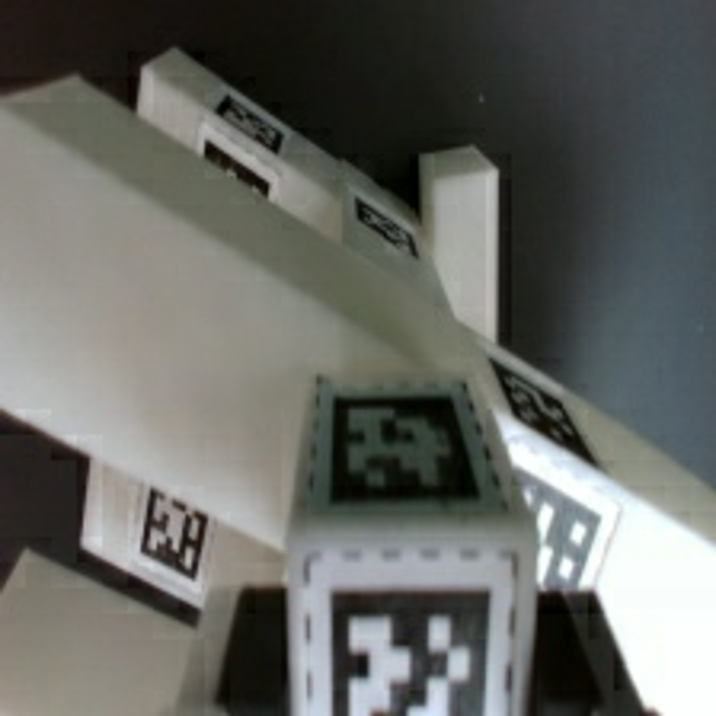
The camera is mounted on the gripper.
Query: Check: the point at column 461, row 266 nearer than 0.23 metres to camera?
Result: Yes.
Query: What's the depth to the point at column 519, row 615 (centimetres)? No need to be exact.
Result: 7 centimetres.
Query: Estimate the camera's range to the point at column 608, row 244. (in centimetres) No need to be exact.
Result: 20 centimetres.
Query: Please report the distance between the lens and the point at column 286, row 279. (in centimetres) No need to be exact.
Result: 10 centimetres.
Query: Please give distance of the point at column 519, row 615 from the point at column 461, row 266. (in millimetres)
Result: 107 millimetres.
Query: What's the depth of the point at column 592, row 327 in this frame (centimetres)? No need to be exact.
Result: 21 centimetres.
